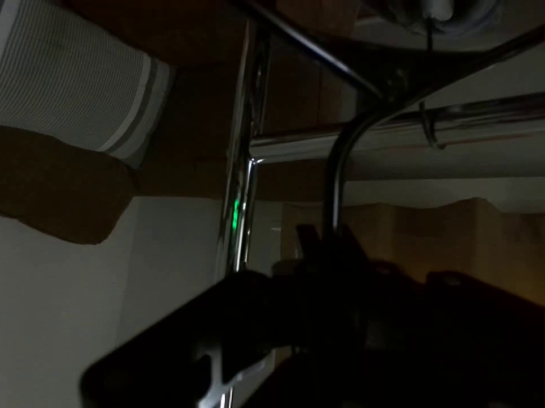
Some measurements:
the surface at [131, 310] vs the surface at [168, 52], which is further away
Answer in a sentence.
That's the surface at [131, 310].
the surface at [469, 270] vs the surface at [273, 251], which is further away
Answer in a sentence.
That's the surface at [273, 251].
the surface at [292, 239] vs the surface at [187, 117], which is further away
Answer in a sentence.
That's the surface at [292, 239].
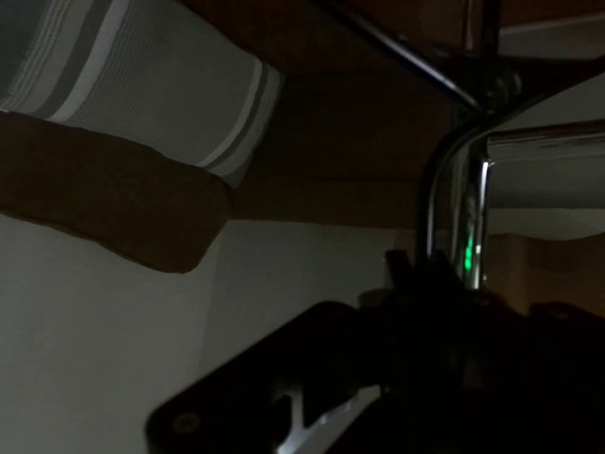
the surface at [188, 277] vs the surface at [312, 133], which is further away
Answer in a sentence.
That's the surface at [188, 277].
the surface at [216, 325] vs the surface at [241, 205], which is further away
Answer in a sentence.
That's the surface at [216, 325].
